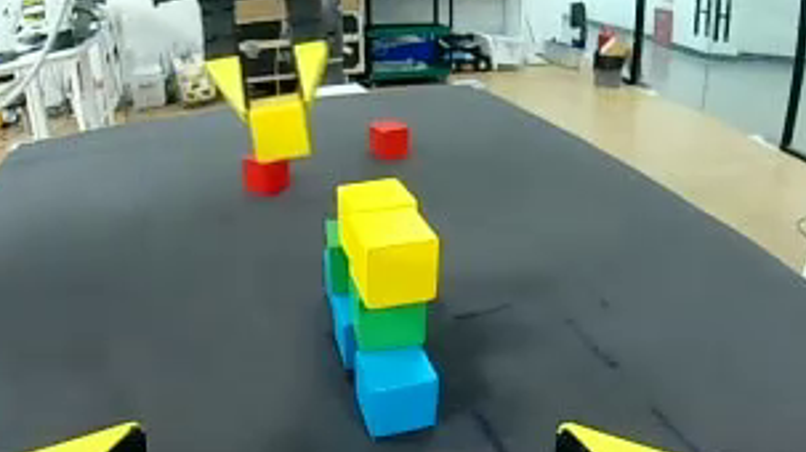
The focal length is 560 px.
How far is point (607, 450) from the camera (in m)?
0.087
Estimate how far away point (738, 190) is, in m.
2.317
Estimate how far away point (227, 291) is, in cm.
34.8
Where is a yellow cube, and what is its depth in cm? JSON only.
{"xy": [392, 248], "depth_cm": 21.8}
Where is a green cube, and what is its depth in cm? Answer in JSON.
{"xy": [381, 328], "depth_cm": 24.3}
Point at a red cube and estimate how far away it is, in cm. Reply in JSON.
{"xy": [392, 136], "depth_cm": 54.5}
